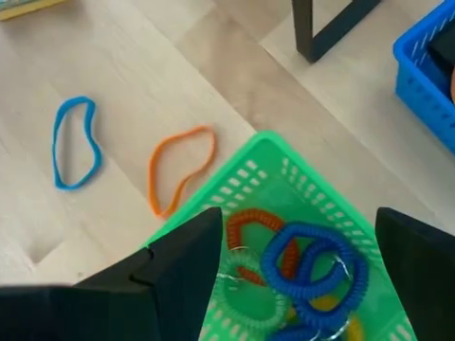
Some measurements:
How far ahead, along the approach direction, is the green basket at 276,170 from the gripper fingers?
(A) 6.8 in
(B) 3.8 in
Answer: B
